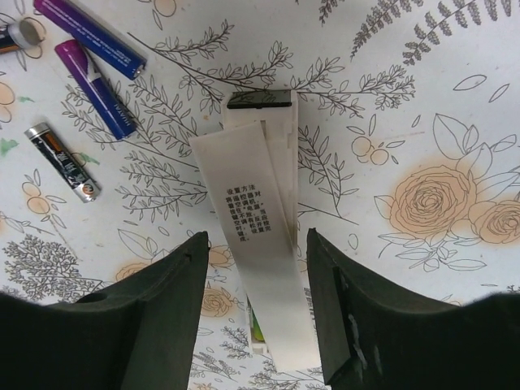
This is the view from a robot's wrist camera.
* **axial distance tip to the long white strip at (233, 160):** 11 mm
